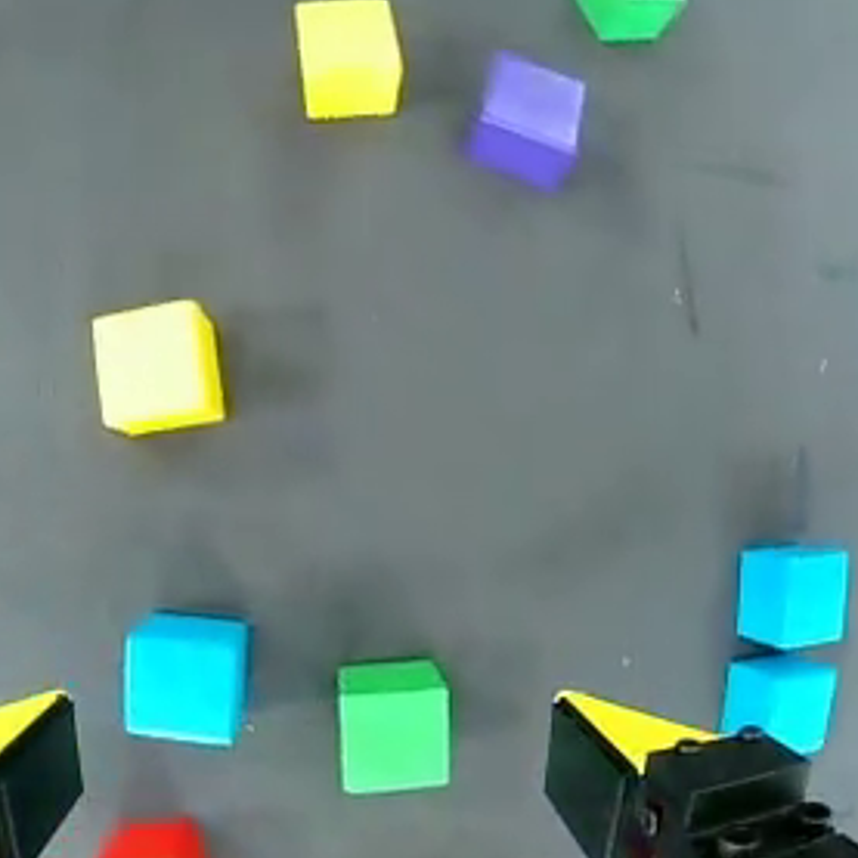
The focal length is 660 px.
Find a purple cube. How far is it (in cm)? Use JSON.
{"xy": [534, 106], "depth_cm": 16.9}
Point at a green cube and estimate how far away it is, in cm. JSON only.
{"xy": [394, 729], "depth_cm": 16.5}
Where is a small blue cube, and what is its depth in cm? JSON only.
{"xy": [181, 658], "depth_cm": 16.4}
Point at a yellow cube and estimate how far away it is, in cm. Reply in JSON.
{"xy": [348, 38], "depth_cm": 17.0}
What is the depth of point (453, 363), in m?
0.20
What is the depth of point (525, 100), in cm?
16.9
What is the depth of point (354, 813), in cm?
19.4
